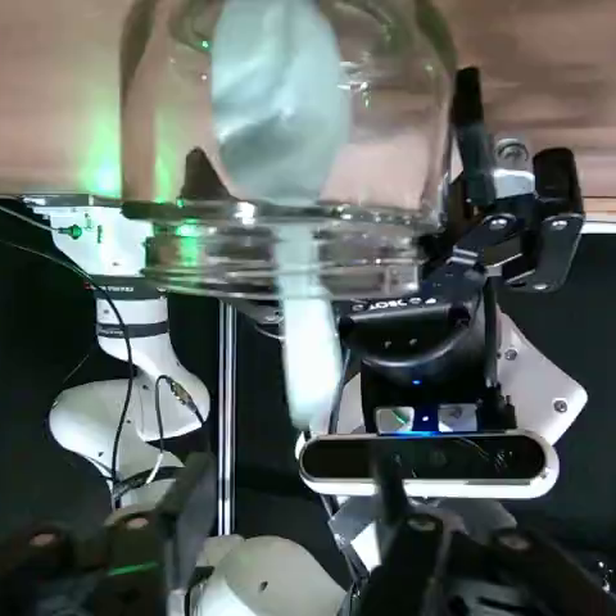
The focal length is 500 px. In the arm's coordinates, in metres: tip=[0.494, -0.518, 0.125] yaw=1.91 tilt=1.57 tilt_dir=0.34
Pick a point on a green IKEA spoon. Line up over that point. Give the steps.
Green IKEA spoon: at (275, 103)
Going straight down, the gripper lands at: (296, 408)
Offset right in the image ≈ -0.002 m
Offset up in the image ≈ 0.042 m
Image right, in the arm's axes = (cos(yaw), sin(yaw)) = (cos(1.91), sin(1.91)) = (-0.333, 0.943)
Image up, in the arm's axes = (-sin(yaw), cos(yaw)) = (-0.943, -0.333)
Move = offset right × image right + offset up × image up = -0.002 × (-0.333, 0.943) + 0.042 × (-0.943, -0.333) = (-0.039, -0.016) m
Target = tip + move = (0.494, -0.518) + (-0.039, -0.016) = (0.455, -0.534) m
Length of the move = √((-0.039)² + (-0.016)²) = 0.042 m
Lined up already (within 0.02 m)? 0.042 ≥ 0.02, so no
